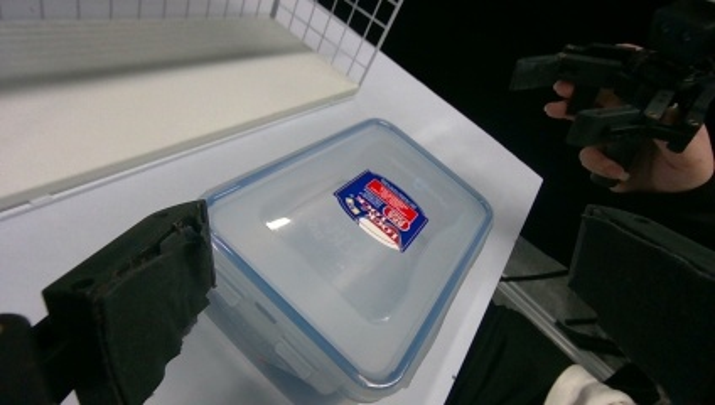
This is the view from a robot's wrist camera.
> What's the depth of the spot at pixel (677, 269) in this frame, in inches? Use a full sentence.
The camera sees the spot at pixel (677, 269) at a depth of 2.5 in.
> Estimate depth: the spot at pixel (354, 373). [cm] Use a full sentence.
Along the camera's viewing axis, the spot at pixel (354, 373) is 14.3 cm out.
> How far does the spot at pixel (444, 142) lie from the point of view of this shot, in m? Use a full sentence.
Along the camera's viewing axis, the spot at pixel (444, 142) is 0.476 m out.
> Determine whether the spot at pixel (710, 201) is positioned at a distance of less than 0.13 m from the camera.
nope
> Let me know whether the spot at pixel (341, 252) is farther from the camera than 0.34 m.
nope
